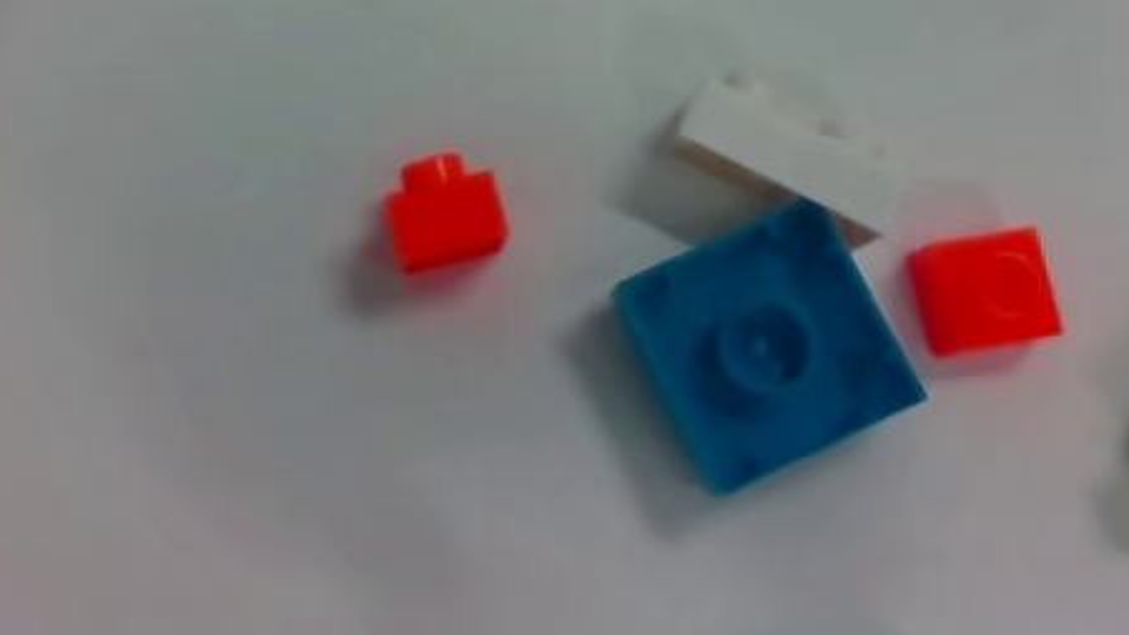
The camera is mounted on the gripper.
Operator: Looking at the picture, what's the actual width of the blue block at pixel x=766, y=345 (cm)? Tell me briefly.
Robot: The blue block at pixel x=766, y=345 is roughly 3.2 cm across.
